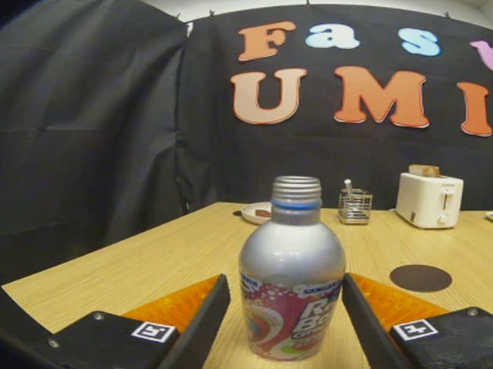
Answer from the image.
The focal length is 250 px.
- Should a rope on the dark round coaster at 420,278 be pulled rightwards to centre it in the frame?
(A) no (B) yes
- (A)
- When painting this scene from back to front, would the silver bottle at 292,266 be painted after the white toaster?
(A) no (B) yes
- (B)
- If a cloth were dragged sideways across the view toward the left, which would be the final one it met, the white toaster or the silver bottle at 292,266?
(A) the silver bottle (B) the white toaster
- (A)
- If a cloth were dragged sideways across the view toward the left, which would be the final one it met, the silver bottle at 292,266 or the white toaster?
(A) the silver bottle (B) the white toaster
- (A)
- If you stood opposite the camera facing the lens, which side is the dark round coaster at 420,278 on, left or right?
(A) right (B) left
- (B)
- If a torch held at the camera lights two identical objects, which ends up lit more strongly, the white toaster or the silver bottle at 292,266?
(A) the white toaster (B) the silver bottle
- (B)
